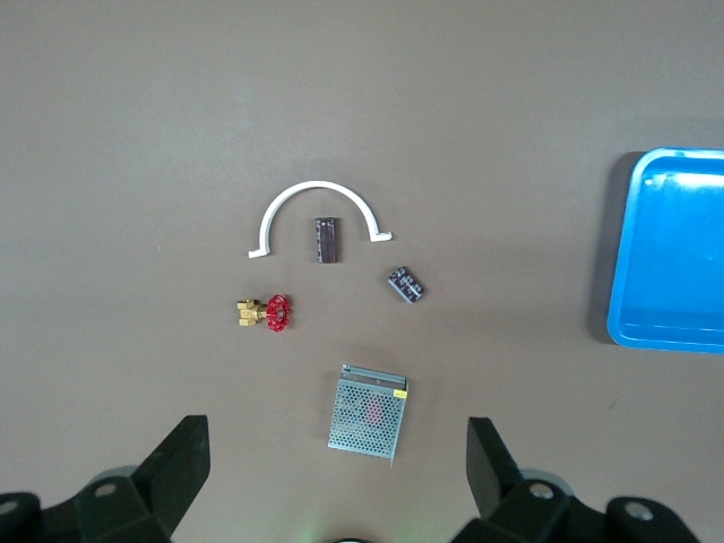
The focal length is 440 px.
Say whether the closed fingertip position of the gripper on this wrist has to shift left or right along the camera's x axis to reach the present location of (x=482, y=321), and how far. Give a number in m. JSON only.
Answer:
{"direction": "right", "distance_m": 0.178}

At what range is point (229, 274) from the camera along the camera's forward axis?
2.109 ft

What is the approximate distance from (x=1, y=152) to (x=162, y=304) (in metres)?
0.314

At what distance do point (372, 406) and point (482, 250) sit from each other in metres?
0.270

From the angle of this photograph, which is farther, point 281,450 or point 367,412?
point 281,450

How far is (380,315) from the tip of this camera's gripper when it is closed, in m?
0.476

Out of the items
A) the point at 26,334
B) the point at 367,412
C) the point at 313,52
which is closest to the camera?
the point at 313,52

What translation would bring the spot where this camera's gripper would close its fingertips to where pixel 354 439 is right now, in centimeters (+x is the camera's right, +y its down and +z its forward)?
(-0.6, 17.5, 47.2)

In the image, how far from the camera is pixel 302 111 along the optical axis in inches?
23.36

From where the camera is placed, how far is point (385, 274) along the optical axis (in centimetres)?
62.8

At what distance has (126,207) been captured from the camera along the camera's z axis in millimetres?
634

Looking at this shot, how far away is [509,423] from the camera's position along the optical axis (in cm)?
65.7

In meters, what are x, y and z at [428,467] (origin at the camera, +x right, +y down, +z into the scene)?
(0.097, 0.298, 0.680)

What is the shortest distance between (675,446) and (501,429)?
0.845 ft

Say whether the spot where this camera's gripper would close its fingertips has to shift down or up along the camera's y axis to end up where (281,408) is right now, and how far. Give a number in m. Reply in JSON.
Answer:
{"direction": "down", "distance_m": 0.143}

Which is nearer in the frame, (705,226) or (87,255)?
(705,226)

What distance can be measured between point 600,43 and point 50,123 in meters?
0.754

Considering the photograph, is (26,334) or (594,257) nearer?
(594,257)

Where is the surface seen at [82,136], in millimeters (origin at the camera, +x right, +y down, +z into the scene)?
(-404, -199, 618)

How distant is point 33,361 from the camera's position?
2.263ft

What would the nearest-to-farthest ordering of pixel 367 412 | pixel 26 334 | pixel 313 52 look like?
pixel 313 52 → pixel 367 412 → pixel 26 334

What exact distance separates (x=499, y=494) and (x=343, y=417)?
541 mm

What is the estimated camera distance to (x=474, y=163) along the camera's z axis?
591mm

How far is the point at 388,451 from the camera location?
636 mm

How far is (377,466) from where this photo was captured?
2.249 feet

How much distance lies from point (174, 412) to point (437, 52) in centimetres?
65.5

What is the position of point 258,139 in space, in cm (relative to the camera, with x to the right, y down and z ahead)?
(-14.8, -18.9, 60.4)
